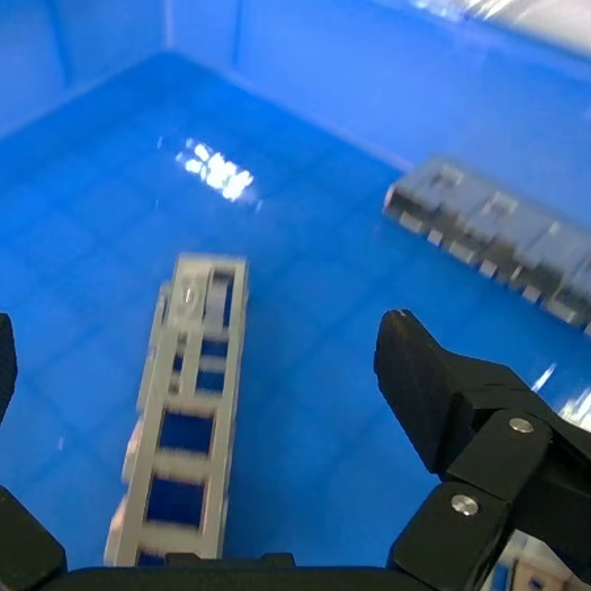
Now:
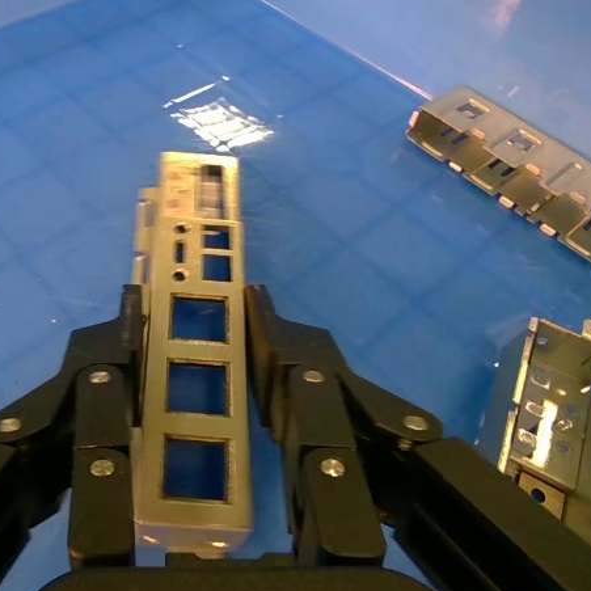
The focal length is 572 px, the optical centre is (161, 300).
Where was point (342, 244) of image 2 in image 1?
[329, 327]
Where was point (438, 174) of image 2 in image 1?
[419, 246]
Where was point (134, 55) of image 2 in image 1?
[125, 150]
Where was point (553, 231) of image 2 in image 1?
[538, 294]
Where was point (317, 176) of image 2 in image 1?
[303, 258]
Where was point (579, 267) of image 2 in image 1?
[565, 331]
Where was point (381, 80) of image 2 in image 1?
[362, 152]
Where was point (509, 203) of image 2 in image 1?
[491, 269]
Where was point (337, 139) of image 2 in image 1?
[321, 218]
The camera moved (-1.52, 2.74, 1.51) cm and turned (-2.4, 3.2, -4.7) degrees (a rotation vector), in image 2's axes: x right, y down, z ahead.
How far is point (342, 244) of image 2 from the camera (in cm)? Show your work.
Same point in image 1: (329, 327)
Lens distortion: small
Without the rotation = (329, 327) rotated by (2.4, -3.2, 4.7) degrees = (293, 315)
Shift in y = 315 - 244 = 71 px
Pixels from centre = 315 - 300 = 15 px
Depth = (focal length × move down - pixels from centre × move ahead) / shift = (572 × 2.74 - 15 × 1.51) / 71 = (1567.28 - 22.65) / 71 = 1544.63 / 71 = 21.8 cm
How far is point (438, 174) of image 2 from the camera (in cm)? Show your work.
Same point in image 1: (419, 246)
Lens distortion: small
Without the rotation = (419, 246) rotated by (2.4, -3.2, 4.7) degrees = (387, 243)
Shift in y = 243 - 174 = 69 px
Pixels from centre = 243 - 300 = -57 px
Depth = (focal length × move down - pixels from centre × move ahead) / shift = (572 × 2.74 - (-57) × 1.51) / 69 = (1567.28 - (-86.07)) / 69 = 1653.35 / 69 = 24.0 cm
